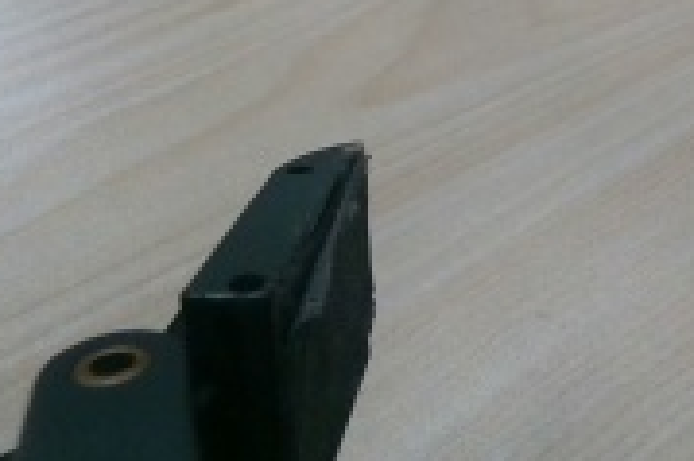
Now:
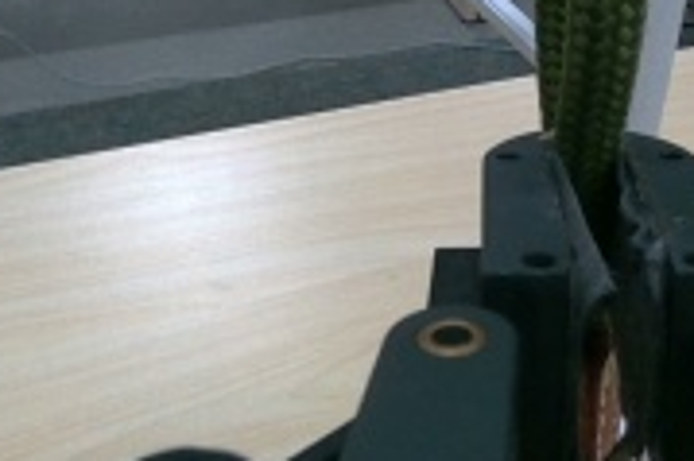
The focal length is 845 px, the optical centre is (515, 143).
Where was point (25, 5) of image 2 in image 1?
out of view
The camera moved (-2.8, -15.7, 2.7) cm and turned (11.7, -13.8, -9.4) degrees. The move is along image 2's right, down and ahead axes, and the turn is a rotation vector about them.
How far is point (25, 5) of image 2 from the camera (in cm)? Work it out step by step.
Match in image 1: out of view, so can't triangulate
Depth: about 174.4 cm
